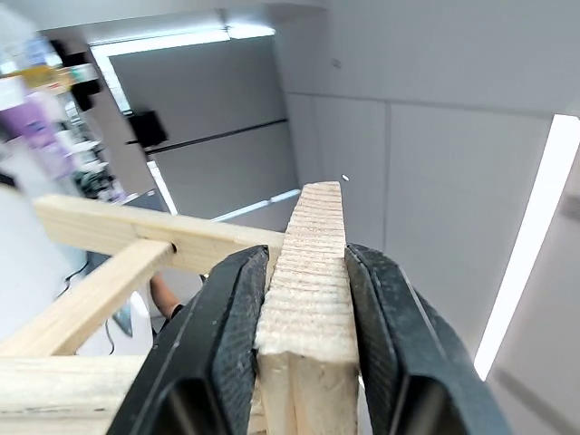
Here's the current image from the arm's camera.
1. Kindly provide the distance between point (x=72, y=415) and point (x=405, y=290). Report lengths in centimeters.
9.9
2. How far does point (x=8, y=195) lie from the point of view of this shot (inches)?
17.7
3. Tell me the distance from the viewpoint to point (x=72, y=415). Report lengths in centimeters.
7.7
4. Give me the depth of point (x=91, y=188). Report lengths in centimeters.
84.8
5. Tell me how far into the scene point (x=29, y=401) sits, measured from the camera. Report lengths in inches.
3.1
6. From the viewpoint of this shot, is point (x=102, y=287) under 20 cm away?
Yes.
